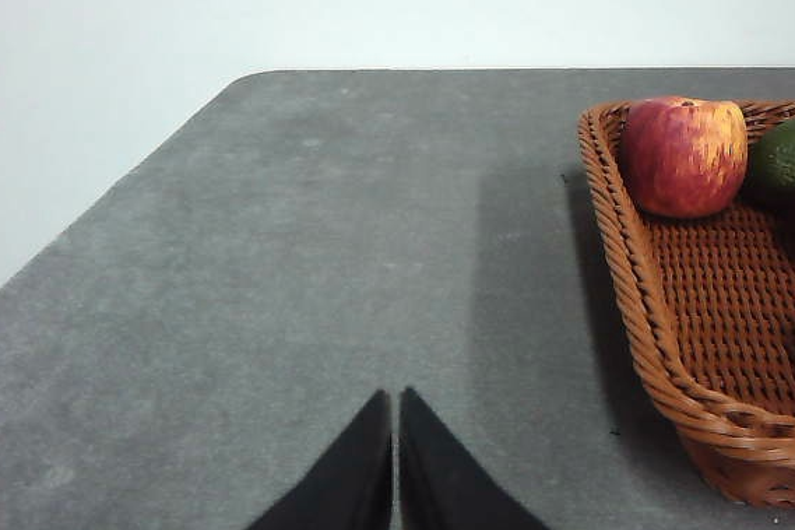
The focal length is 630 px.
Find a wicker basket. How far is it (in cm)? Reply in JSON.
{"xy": [716, 297], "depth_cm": 32.1}
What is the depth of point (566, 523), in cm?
23.0
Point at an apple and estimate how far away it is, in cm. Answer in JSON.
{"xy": [682, 150], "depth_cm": 35.0}
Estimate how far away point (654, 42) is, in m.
0.677
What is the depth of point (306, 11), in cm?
69.7
